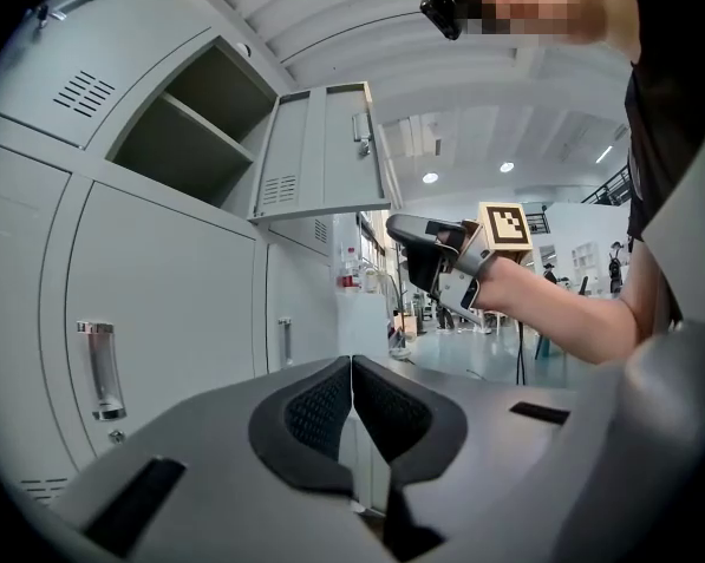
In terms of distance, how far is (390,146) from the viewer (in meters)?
4.07

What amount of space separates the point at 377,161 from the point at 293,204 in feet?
0.57

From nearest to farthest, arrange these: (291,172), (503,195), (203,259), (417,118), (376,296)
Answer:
(203,259) < (291,172) < (376,296) < (417,118) < (503,195)

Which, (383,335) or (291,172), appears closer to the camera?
(291,172)

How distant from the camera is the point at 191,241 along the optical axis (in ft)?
0.64

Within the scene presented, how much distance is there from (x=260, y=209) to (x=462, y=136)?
565.8 cm

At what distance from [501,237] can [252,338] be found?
0.40 m

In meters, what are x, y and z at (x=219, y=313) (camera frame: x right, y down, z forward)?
(-0.201, 0.050, 0.230)

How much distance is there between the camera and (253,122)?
37.8 cm

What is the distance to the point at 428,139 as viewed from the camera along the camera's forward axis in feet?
12.25

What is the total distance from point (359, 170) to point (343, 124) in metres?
0.15

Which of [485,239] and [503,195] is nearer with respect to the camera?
[485,239]

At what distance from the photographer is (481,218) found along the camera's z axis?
18.7 cm

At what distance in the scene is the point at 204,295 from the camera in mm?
212

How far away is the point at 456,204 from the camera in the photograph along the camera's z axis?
5.29m

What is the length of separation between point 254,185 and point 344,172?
0.19 meters

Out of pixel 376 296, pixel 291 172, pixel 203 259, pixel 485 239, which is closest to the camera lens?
pixel 485 239

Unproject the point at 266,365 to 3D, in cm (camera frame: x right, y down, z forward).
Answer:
(-16.4, 16.3, 30.6)

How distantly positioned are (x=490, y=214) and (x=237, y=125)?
68.4 centimetres

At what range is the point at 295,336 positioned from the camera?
382 mm

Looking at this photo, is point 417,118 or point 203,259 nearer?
point 203,259

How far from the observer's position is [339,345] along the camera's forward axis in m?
0.57

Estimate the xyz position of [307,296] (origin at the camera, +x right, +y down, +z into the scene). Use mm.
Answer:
(-114, 40, 446)
